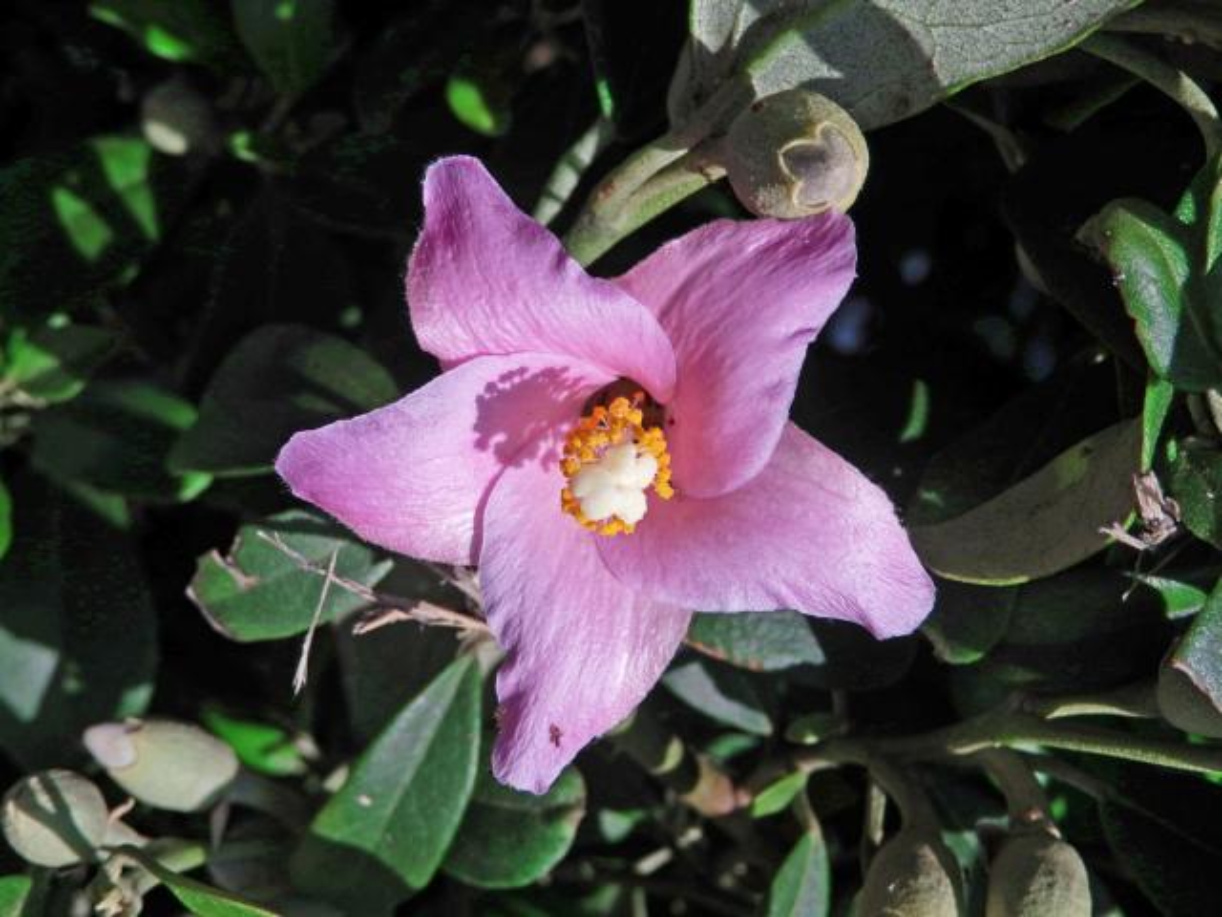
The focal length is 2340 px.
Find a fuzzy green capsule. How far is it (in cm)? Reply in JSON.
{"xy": [165, 763], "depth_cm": 24.3}
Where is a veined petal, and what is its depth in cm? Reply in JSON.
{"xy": [560, 629], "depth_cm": 22.6}
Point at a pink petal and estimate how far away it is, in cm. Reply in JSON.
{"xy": [783, 547], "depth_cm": 21.9}
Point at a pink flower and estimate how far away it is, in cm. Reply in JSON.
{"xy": [621, 463], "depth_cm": 22.8}
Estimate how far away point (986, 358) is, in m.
0.261
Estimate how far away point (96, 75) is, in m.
0.292
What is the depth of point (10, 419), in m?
0.272
